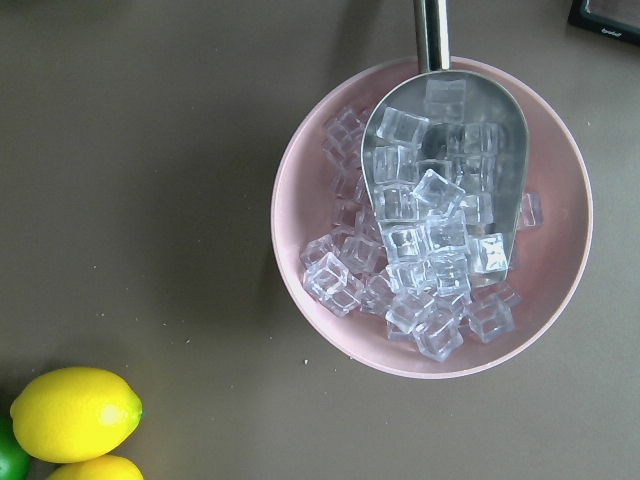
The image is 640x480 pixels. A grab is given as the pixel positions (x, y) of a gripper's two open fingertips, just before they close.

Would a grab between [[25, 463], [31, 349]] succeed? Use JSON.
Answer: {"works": false, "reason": "slips"}

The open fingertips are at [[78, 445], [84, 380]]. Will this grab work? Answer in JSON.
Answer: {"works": false, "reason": "too_narrow"}

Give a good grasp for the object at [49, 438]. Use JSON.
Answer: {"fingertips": [[80, 465], [83, 359]]}

